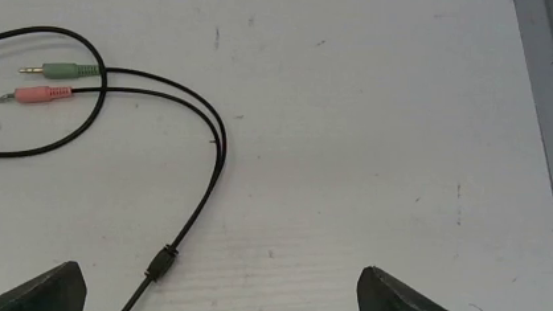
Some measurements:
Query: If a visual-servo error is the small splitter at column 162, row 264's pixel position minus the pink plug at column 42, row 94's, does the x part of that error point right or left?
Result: right
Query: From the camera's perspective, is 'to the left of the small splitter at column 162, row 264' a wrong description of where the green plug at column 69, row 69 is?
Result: no
